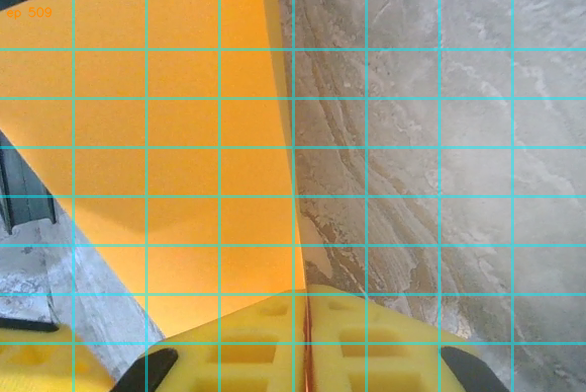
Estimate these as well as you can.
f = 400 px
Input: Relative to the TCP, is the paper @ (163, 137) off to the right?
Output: no
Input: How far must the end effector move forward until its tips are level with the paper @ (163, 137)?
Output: approximately 0.015 m
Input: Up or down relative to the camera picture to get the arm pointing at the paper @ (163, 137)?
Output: up
